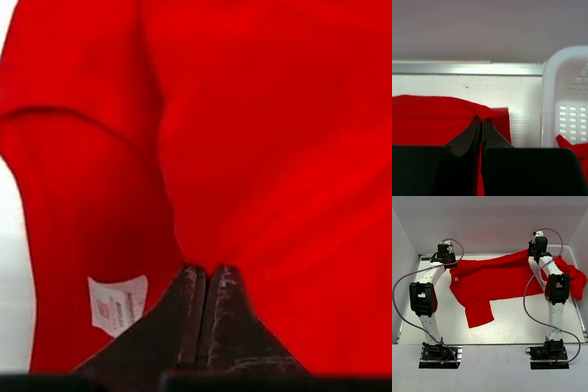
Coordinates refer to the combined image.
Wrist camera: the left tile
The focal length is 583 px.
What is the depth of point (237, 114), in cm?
25.0
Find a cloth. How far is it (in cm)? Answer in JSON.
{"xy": [363, 148], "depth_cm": 25.7}
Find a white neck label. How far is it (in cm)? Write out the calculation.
Location: (117, 303)
Edge pixels: (91, 308), (144, 306)
Size in the image = √((144 - 91)² + (308 - 306)²) = 53 px
Real size ≈ 2.4 cm
Depth = focal length · real size / size in the image = 583 · 2.4 / 53 = 26.4 cm
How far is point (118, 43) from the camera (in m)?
0.262
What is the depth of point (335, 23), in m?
0.272
